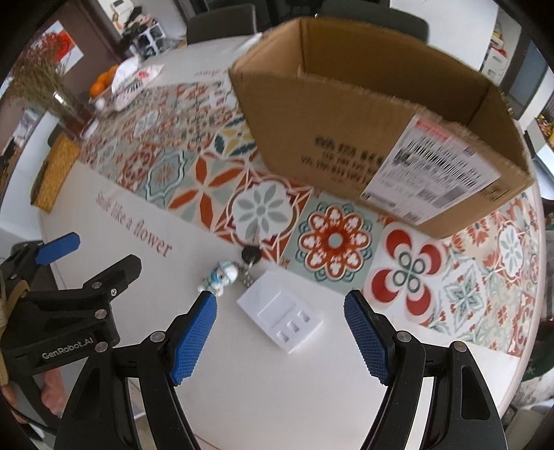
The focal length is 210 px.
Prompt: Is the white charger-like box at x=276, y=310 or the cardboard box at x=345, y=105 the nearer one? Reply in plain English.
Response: The cardboard box sits closer.

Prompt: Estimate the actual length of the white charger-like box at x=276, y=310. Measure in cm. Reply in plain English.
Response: 7.3 centimeters.

